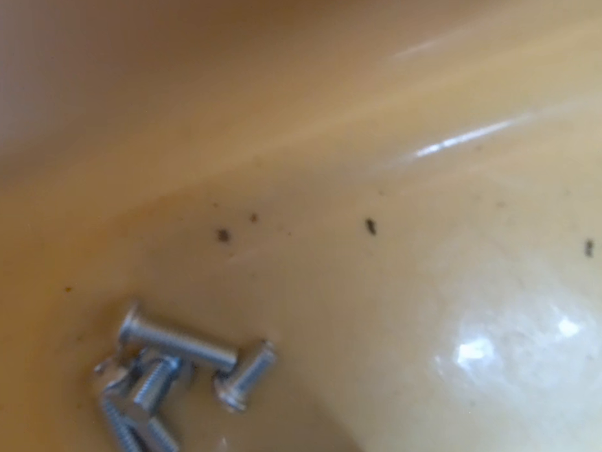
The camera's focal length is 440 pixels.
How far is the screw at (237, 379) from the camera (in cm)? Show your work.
True span ≈ 1.4 cm
Opposite edges: (223, 403), (263, 340)
Apparent span = sqrt((263 - 223)^2 + (403 - 340)^2) = 75 px
Distance from the camera = focal length * true span / apparent span = 440 * 1.4 / 75 = 8.2 cm
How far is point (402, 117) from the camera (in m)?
0.07
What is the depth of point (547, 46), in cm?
7.1
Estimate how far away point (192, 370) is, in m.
0.09
